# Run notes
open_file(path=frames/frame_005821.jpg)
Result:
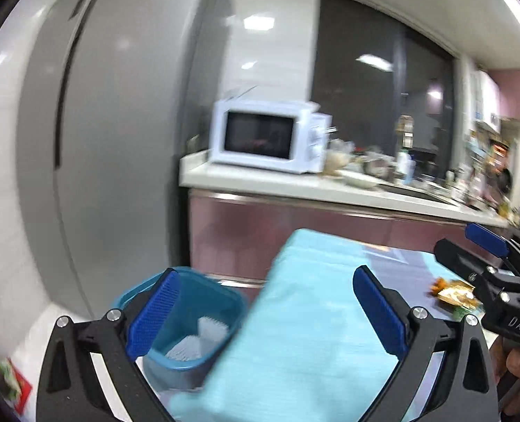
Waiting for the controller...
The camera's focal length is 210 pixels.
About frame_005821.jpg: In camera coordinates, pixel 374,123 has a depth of 125.2 cm.
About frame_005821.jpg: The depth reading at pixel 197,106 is 80.6 cm.
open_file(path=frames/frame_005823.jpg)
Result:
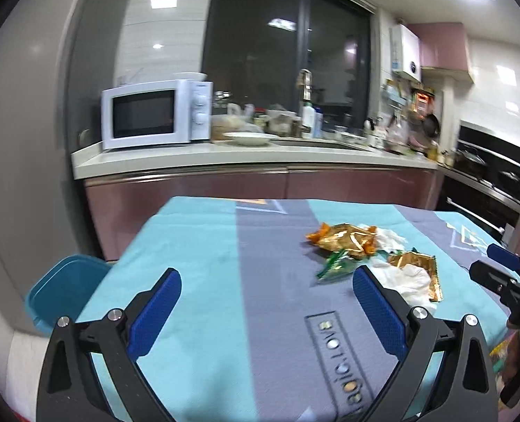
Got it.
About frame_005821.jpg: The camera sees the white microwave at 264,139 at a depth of 78.5 cm.
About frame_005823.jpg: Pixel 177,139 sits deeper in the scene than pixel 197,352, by 59.1 cm.
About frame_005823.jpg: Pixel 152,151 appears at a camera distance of 68.2 cm.
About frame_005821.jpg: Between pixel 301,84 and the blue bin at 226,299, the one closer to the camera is the blue bin at 226,299.
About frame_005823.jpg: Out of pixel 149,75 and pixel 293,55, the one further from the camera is pixel 293,55.
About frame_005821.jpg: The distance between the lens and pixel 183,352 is 36.4 cm.
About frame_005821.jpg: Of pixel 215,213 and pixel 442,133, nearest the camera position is pixel 215,213.
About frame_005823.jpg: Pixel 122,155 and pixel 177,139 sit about 22.8 cm from each other.
